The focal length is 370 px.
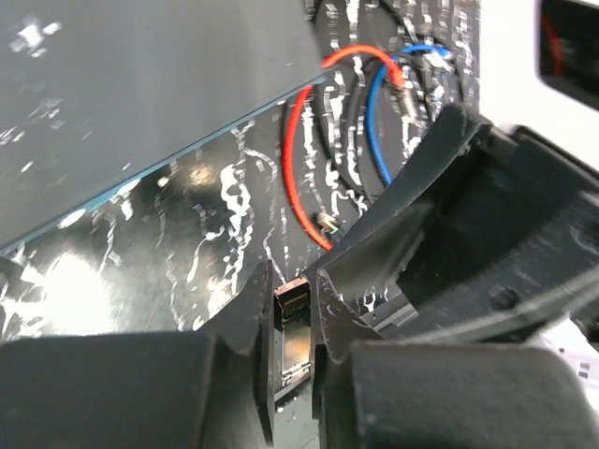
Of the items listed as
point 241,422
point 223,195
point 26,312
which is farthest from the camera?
point 223,195

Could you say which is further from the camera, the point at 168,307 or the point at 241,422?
the point at 168,307

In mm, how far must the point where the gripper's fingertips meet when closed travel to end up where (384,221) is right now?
44

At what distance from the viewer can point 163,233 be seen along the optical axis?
0.267 m

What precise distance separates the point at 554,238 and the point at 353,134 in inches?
12.45

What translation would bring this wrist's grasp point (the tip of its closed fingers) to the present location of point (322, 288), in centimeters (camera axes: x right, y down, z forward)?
(0.9, 0.0, -3.3)

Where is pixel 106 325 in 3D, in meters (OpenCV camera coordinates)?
(-0.131, 0.066, 0.244)

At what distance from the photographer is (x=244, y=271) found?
12.73 inches

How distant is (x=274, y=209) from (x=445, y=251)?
0.198 meters

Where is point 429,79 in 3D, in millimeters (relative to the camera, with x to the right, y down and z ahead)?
(186, -216, 525)

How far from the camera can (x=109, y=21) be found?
0.626 ft

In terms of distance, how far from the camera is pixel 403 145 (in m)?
0.495

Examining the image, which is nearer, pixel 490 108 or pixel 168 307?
pixel 168 307

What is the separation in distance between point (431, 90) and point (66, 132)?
0.496m

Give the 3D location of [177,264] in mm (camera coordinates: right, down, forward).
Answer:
(-94, 28, 277)

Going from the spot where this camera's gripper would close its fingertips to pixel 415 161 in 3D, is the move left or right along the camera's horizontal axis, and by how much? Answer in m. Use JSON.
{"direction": "right", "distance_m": 0.052}

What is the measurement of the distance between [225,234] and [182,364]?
274 mm

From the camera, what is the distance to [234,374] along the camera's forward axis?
1.85 inches

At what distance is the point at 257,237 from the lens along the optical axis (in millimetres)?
330

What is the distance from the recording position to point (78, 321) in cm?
23.2

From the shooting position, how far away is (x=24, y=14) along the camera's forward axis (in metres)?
0.166

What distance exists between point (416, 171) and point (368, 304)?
0.329 metres

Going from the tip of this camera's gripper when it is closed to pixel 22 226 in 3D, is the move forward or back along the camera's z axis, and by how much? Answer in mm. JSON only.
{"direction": "forward", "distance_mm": 24}

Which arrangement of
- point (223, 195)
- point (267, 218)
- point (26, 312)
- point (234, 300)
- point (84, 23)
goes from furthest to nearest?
point (267, 218)
point (223, 195)
point (26, 312)
point (84, 23)
point (234, 300)

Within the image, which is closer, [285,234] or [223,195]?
[223,195]

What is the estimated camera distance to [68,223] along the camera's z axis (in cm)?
22.3

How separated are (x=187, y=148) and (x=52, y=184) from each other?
77 millimetres
